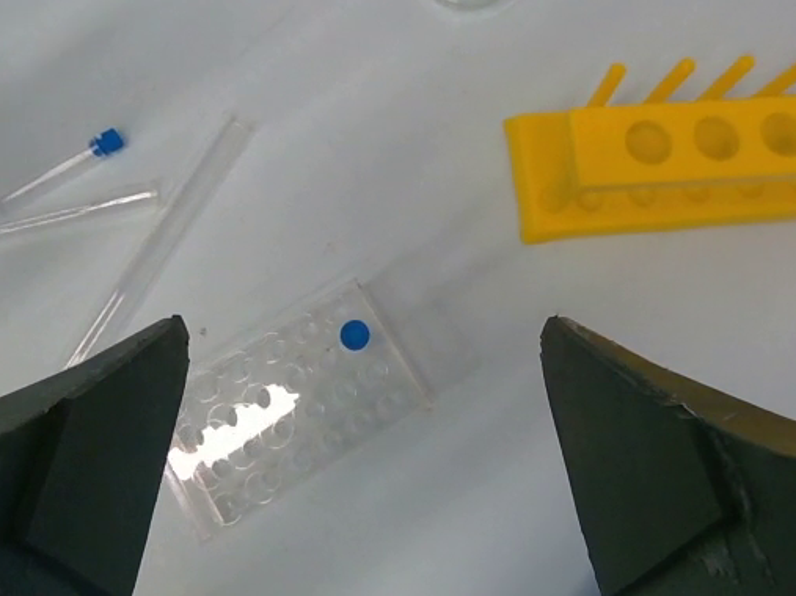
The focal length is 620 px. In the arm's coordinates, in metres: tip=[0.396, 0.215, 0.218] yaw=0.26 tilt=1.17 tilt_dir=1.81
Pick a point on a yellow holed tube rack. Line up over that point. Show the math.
Yellow holed tube rack: at (655, 163)
Spot straight below the gripper: (358, 389)
Gap right in the picture ≈ 0.134 m
Gap up in the picture ≈ 0.092 m
Picture right, in the arm's axes = (cos(yaw), sin(yaw)) = (cos(0.26), sin(0.26)) = (0.966, 0.257)
Picture up, in the arm's axes = (-sin(yaw), cos(yaw)) = (-0.257, 0.966)
Move = gap right × picture right + gap up × picture up = 0.134 × (0.966, 0.257) + 0.092 × (-0.257, 0.966) = (0.106, 0.123) m
Target = tip + move = (0.396, 0.215) + (0.106, 0.123) = (0.502, 0.338) m
Length of the move = √(0.106² + 0.123²) = 0.162 m
Lined up to begin with (within 0.02 m)? 0.162 ≥ 0.02, so no
